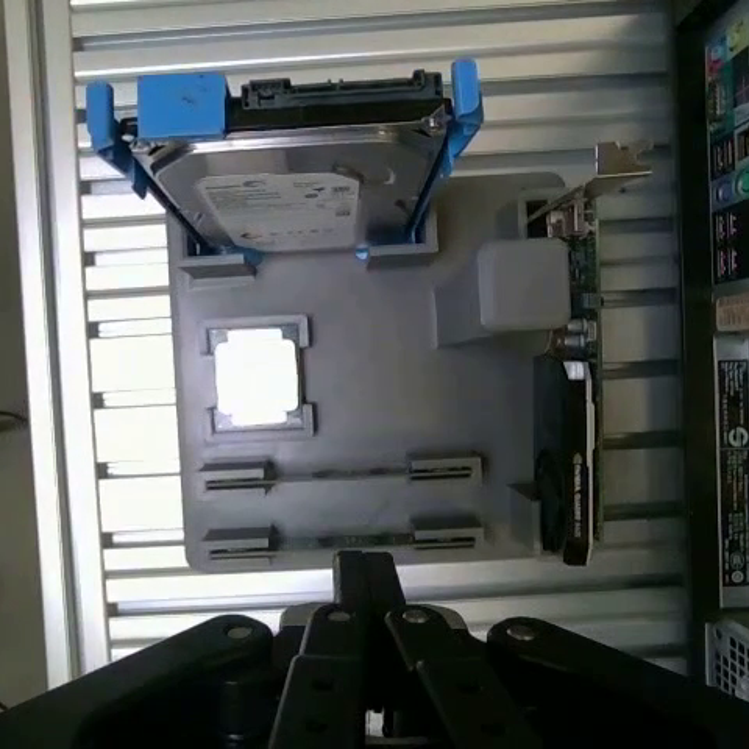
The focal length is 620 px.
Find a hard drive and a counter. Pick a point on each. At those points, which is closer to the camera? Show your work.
Hard drive: pixel (280, 194), depth ~ 23.5 cm
Counter: pixel (131, 609), depth ~ 34.7 cm
Compare the depths: 23.5 < 34.7
Closer to the camera: hard drive
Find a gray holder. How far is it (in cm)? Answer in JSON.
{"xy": [365, 375], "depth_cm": 33.3}
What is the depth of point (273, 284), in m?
0.335
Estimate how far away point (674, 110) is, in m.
0.321
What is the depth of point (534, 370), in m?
0.304
